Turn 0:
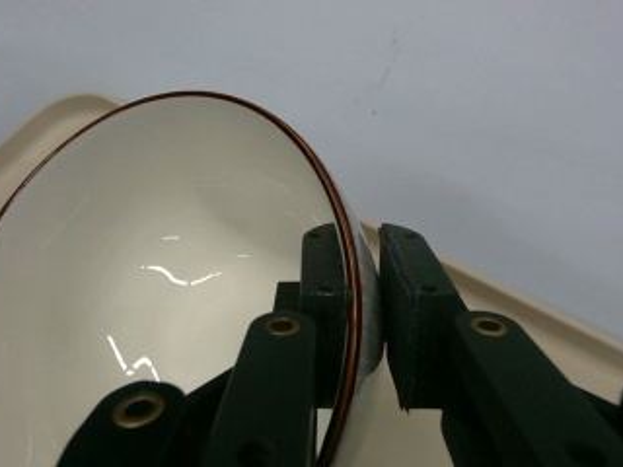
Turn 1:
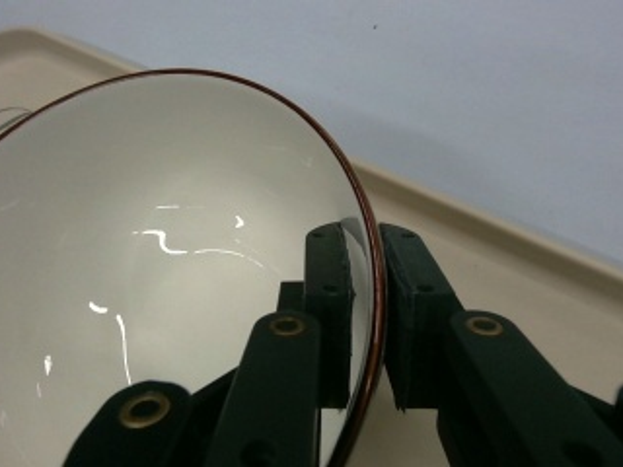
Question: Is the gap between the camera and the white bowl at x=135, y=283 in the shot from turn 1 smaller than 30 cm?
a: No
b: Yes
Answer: b

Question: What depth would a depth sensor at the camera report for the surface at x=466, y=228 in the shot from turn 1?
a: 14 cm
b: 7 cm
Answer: a

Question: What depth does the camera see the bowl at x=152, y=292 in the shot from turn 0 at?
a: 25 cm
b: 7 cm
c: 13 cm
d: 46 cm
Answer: c

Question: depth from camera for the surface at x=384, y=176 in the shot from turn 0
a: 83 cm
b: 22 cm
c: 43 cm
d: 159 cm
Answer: b

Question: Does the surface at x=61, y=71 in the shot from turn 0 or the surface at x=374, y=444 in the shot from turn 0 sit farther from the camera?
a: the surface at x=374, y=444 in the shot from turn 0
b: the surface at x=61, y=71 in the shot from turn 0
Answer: b

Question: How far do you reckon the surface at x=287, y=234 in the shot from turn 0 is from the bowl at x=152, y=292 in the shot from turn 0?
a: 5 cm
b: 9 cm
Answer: a

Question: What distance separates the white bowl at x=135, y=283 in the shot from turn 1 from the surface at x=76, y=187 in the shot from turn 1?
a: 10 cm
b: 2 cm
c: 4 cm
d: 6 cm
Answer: c

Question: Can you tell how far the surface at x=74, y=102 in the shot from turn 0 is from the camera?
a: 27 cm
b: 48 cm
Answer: a

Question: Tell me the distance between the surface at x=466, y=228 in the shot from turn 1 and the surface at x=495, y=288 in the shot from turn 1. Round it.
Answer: 2 cm

